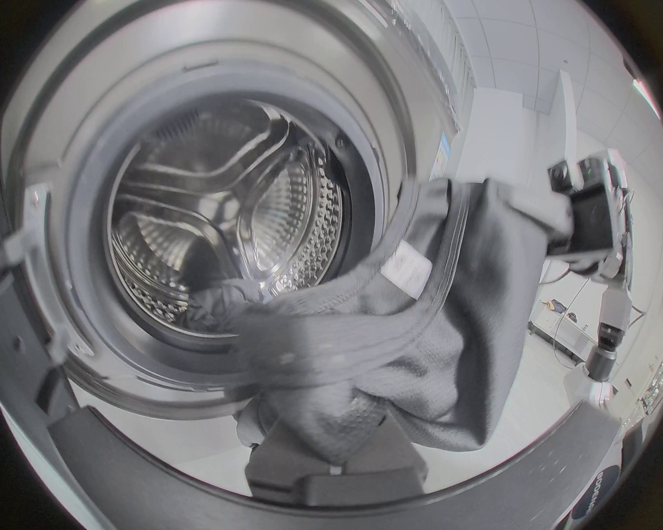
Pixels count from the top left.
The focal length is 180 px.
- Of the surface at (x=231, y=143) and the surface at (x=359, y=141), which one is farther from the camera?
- The surface at (x=231, y=143).
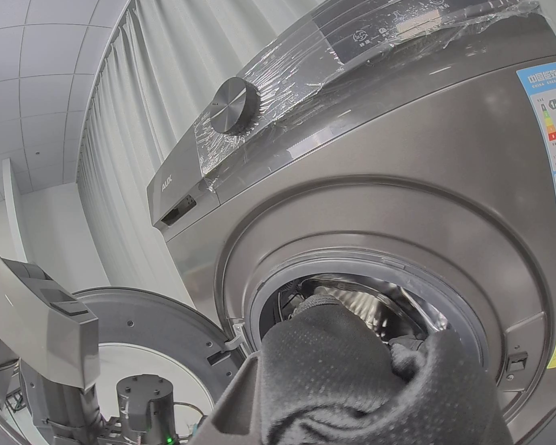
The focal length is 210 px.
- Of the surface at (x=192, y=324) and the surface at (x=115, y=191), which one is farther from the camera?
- The surface at (x=115, y=191).
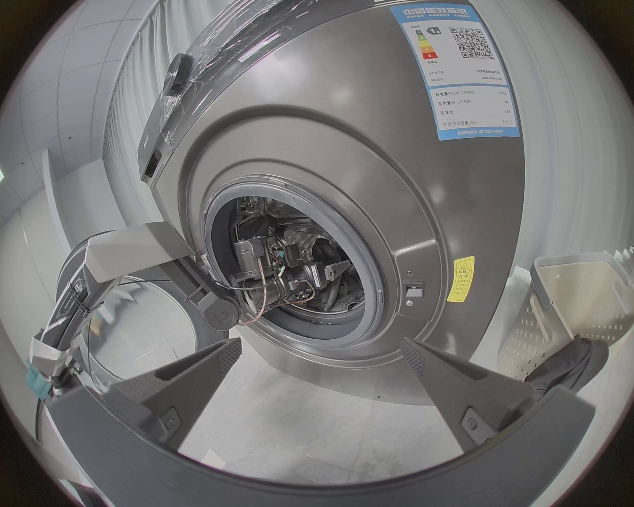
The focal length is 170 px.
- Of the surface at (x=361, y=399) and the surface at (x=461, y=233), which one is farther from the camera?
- The surface at (x=361, y=399).
